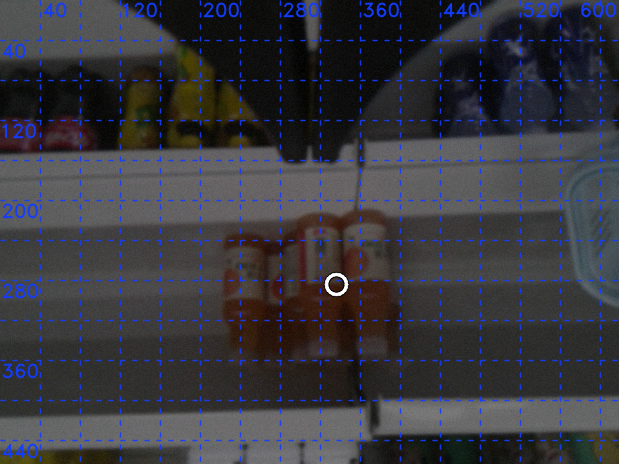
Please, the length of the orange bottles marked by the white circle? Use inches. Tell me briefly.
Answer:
Looks like 7.9 inches.
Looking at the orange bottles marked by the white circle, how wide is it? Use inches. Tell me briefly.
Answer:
Close to 2.3 inches.
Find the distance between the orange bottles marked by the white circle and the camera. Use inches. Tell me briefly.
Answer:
25.3 inches from the camera.
